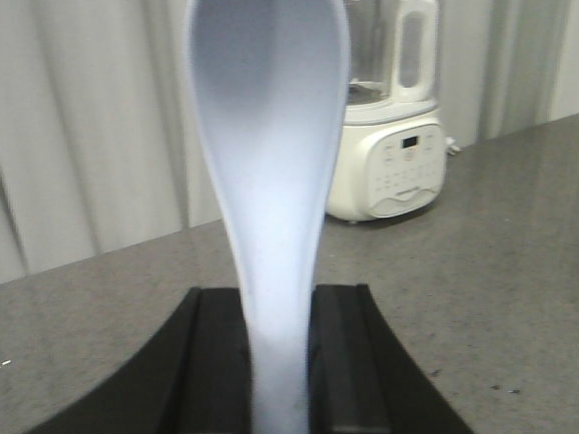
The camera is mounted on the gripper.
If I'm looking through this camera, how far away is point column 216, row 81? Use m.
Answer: Roughly 0.113 m from the viewpoint.
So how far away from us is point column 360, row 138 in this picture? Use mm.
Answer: Roughly 684 mm.
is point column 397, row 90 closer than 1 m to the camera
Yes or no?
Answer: Yes.
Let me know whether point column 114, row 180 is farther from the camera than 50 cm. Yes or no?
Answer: Yes.
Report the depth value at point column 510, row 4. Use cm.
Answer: About 96.3 cm from the camera.
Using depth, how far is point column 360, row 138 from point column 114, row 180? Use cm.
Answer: Roughly 36.8 cm in a straight line.
